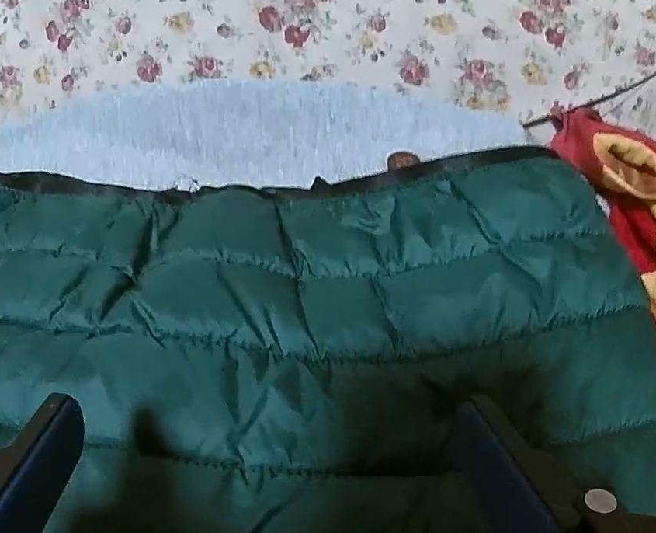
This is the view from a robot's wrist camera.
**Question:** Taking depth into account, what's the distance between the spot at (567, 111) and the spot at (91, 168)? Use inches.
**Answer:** I get 17.9 in.

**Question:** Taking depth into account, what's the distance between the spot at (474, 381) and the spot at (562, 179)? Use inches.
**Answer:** I get 4.5 in.

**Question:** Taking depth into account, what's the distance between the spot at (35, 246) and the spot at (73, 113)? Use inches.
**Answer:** I get 11.5 in.

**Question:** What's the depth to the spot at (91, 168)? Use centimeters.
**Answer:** About 40.5 cm from the camera.

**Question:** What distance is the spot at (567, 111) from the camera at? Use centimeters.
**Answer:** It's about 40.0 cm away.

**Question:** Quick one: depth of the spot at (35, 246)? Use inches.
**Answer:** That's 7.6 in.

